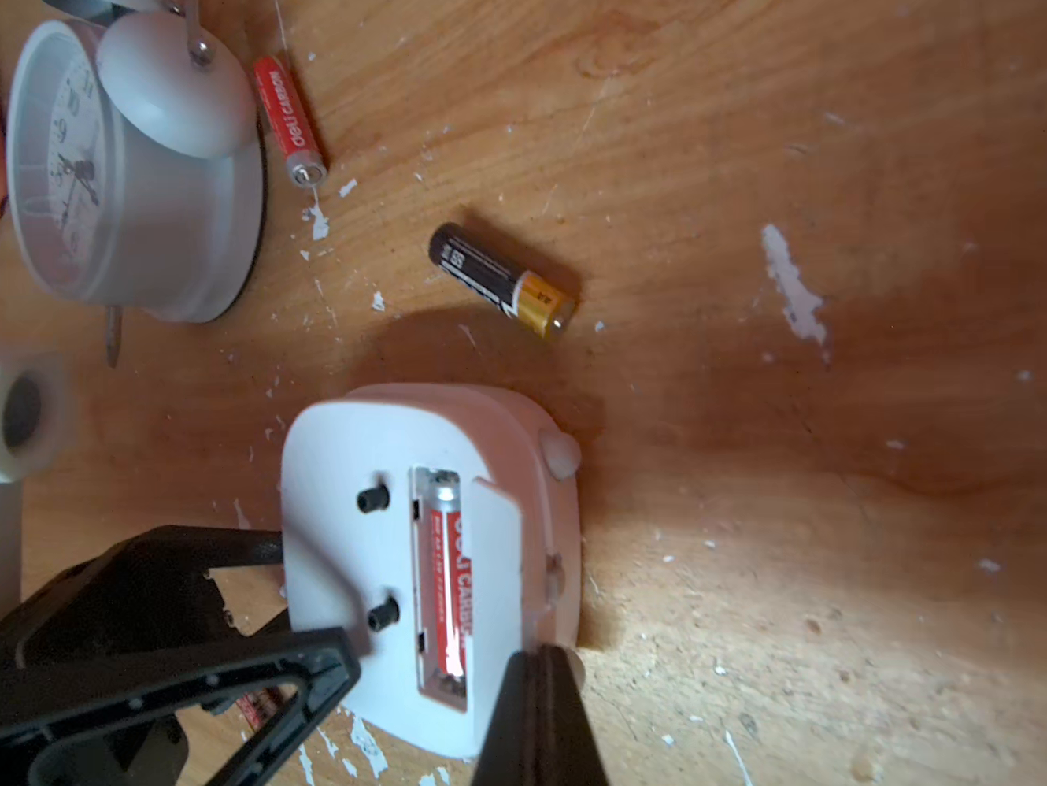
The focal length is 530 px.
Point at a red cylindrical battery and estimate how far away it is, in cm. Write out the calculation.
Location: (275, 88)
Endpoints: (265, 56), (313, 187)
Span in pixels = √((313 − 265)² + (187 − 56)²) = 140 px
True span ≈ 5.1 cm
Distance = focal length × true span ÷ span in pixels = 530 × 5.1 ÷ 140 = 19.3 cm
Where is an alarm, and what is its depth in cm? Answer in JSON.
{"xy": [134, 147], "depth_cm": 18.8}
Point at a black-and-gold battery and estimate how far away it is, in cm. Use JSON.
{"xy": [512, 285], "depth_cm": 14.8}
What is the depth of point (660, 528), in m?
0.144
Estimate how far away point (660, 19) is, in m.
0.135
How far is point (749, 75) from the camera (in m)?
0.125
